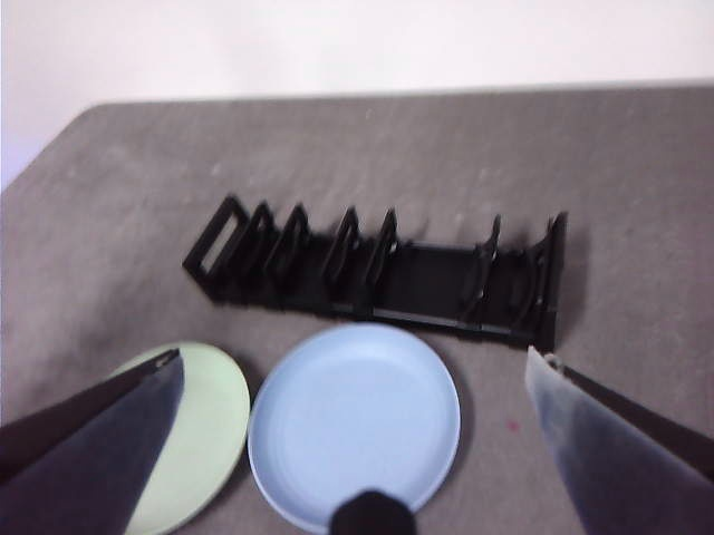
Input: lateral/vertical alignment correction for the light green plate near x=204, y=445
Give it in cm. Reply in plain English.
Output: The gripper is lined up with the light green plate once it moves 16.2 cm to the left and 28.1 cm down.
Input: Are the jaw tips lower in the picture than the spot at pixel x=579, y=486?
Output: No.
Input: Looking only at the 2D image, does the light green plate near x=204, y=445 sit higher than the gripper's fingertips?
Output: No.
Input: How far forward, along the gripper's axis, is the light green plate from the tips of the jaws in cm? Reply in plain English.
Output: Projected onto the approach axis, the distance from the fingertips to the light green plate comes to 29.5 cm.
